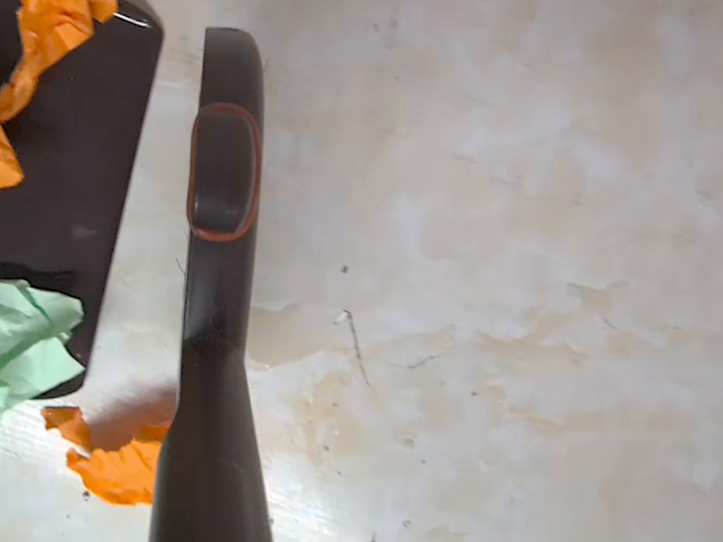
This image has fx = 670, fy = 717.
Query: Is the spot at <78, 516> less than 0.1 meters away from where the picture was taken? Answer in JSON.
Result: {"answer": false}
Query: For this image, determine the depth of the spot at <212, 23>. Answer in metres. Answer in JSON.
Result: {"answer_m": 0.279}
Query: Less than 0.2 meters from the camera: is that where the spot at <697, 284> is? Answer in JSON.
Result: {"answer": false}
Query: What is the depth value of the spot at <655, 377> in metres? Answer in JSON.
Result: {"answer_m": 0.353}
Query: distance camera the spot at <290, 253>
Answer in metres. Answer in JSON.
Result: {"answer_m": 0.304}
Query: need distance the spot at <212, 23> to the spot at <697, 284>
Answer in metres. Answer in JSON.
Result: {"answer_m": 0.249}
